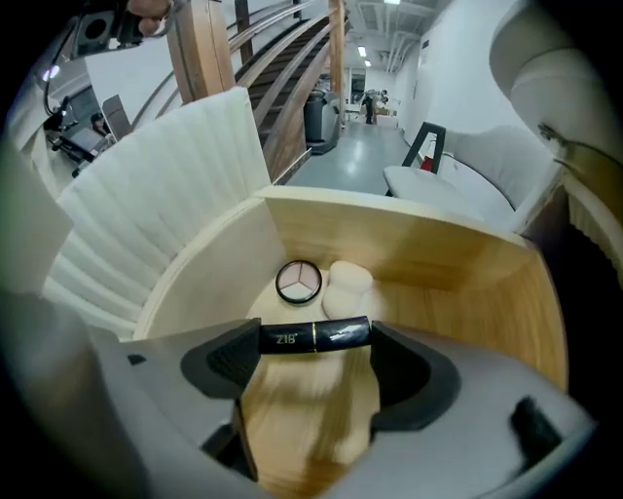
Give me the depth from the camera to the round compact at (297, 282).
~6 in.
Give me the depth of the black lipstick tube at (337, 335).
~3 in.
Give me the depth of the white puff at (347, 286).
~5 in.
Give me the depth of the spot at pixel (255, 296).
~6 in.
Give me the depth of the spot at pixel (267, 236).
~5 in.
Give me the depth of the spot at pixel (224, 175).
~3 in.
